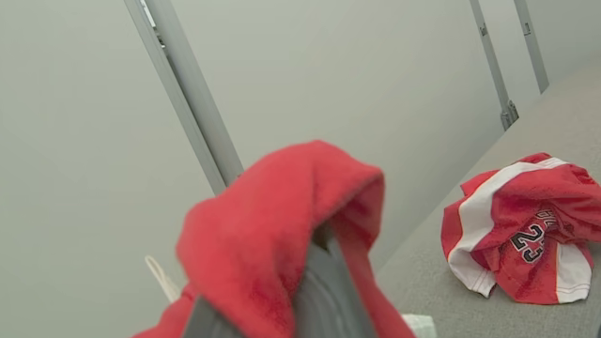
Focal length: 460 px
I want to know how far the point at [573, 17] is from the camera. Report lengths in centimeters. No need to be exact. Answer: 118 cm.
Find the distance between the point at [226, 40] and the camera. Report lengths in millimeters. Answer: 793 mm.
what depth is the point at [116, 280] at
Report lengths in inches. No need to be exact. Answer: 25 in.
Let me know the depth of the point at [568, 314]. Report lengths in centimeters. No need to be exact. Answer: 42 cm.
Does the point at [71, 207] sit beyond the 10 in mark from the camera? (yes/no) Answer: Yes.
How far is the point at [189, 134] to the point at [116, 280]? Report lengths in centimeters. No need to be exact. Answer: 25 cm.
